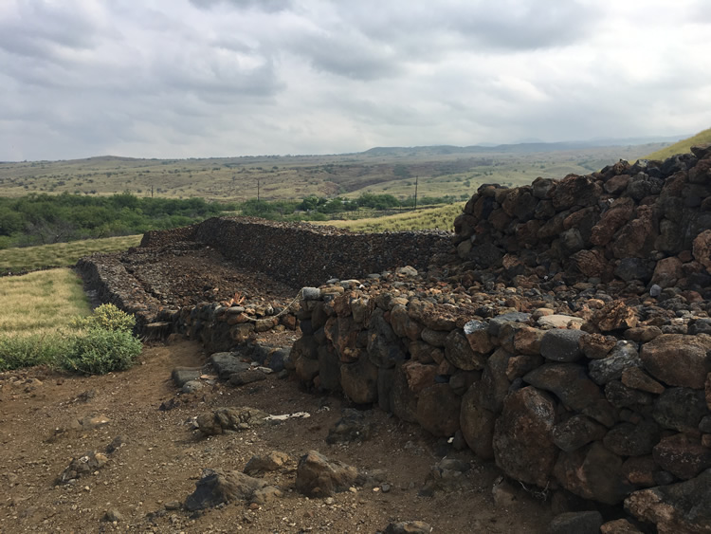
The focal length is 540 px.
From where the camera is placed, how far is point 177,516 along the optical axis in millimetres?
4684

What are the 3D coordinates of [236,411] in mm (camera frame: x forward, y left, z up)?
(6852, 1502, -1820)

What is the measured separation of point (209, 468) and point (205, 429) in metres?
0.90

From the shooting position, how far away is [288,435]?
641 centimetres

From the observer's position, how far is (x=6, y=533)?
4840 millimetres

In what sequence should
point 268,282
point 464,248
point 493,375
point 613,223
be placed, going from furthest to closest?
1. point 268,282
2. point 464,248
3. point 613,223
4. point 493,375

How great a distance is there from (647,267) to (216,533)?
6.71 m

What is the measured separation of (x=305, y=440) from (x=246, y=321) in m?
4.47

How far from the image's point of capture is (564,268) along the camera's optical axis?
8938 mm

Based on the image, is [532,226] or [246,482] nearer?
[246,482]

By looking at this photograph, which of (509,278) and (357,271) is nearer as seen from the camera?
(509,278)

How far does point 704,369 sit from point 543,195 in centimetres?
668

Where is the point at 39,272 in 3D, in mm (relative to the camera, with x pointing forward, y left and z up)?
(28750, 16752, -301)

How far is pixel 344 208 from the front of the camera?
6781 cm

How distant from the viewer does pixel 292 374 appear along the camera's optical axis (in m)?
8.22

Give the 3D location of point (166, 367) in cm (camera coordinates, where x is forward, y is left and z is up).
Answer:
(997, 347, -185)

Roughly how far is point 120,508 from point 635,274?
712 cm

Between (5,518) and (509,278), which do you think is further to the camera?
(509,278)

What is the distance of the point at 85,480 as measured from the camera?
18.6 ft

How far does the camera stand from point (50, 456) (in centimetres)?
643

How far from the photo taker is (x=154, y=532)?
453 cm

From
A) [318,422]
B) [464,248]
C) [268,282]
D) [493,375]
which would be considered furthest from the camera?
[268,282]

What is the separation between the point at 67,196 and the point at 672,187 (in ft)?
274
